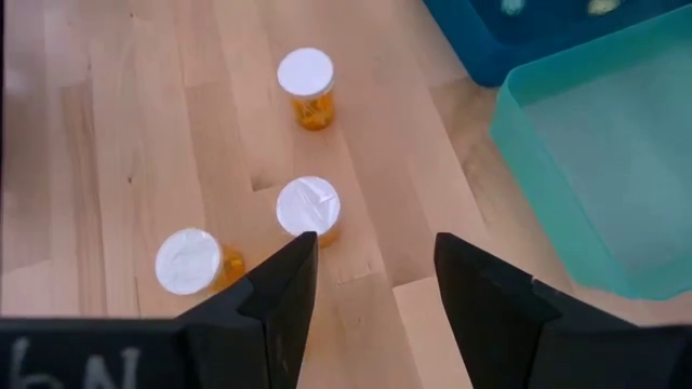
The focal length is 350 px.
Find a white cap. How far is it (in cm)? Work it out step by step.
Pixel: (188, 257)
Edges: (188, 228), (188, 294)
Apparent size = 294 - 228 = 66 px
Physical size ≈ 4.4 cm
Distance from the camera = focal length * physical size / apparent size = 350 * 4.4 / 66 = 23.3 cm
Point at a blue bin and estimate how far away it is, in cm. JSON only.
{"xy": [544, 21], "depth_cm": 36.6}
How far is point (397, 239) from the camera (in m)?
0.304
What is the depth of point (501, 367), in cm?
7.2
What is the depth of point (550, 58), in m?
0.283
